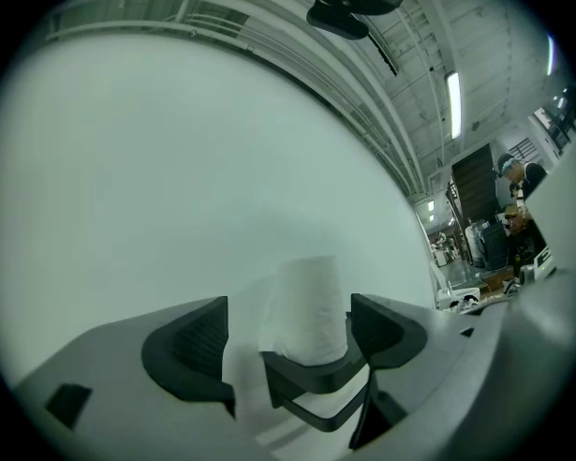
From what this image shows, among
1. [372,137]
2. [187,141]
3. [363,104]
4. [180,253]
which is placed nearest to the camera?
[180,253]

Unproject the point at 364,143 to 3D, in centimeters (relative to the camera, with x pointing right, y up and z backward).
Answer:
(105.1, 119.6, -161.0)

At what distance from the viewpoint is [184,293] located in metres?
0.122

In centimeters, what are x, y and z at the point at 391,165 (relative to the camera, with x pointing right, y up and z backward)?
(182.8, 115.2, -201.1)

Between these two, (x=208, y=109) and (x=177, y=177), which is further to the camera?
(x=208, y=109)

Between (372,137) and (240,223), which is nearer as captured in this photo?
(240,223)

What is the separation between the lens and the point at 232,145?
223 millimetres

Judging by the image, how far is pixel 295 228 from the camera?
0.788 feet

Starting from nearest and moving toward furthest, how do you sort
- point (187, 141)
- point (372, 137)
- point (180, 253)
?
point (180, 253)
point (187, 141)
point (372, 137)

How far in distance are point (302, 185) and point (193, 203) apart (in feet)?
0.714

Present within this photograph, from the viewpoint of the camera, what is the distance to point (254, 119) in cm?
29.5

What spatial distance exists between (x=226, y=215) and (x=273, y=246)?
0.080 m

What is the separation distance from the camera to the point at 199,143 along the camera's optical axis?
0.186 meters

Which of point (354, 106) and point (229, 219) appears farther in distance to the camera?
point (354, 106)

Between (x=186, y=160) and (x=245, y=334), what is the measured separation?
0.241 metres

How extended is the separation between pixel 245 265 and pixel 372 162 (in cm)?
163.1

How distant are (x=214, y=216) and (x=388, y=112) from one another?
2.206 metres

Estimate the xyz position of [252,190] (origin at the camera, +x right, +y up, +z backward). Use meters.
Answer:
(-0.056, 0.063, -0.216)

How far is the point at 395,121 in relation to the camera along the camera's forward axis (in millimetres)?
1235

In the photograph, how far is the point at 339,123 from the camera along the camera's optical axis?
1.131 meters

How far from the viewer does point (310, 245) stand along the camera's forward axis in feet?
0.801

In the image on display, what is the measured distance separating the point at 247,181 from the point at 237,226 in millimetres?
81

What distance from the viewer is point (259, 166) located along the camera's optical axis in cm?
24.5
